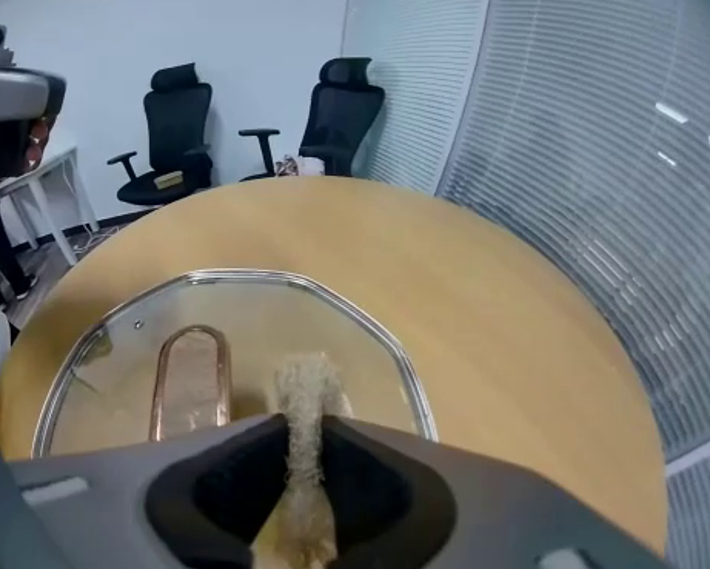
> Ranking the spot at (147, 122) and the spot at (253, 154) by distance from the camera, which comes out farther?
the spot at (253, 154)
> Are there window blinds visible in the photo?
Yes, there are.
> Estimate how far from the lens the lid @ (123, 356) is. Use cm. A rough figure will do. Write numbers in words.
thirteen centimetres
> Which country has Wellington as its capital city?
Wellington is the capital city of New Zealand.
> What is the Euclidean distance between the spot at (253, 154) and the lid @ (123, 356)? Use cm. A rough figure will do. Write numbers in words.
one hundred ninety-five centimetres
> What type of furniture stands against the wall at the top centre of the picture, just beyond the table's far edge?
A black office chair.
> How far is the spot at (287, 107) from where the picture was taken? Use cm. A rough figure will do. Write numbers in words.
one hundred forty-eight centimetres
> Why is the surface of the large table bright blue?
The table's surface is not blue; it is a light wood colour.
